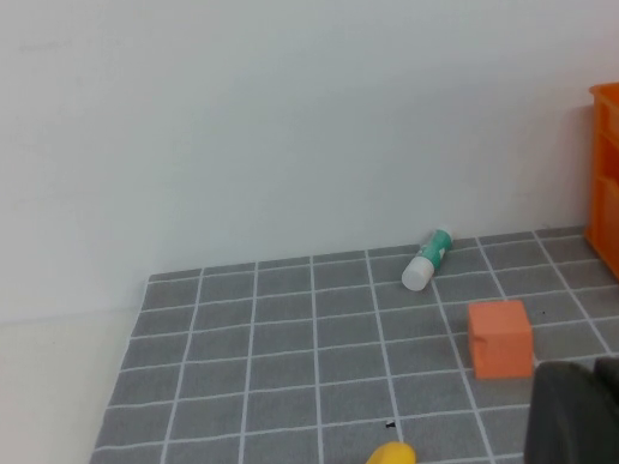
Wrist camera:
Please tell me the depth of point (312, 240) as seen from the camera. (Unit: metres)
Around 0.656 metres.
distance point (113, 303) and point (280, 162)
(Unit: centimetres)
Around 21.4 centimetres.
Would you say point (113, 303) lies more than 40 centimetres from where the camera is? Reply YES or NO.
YES.
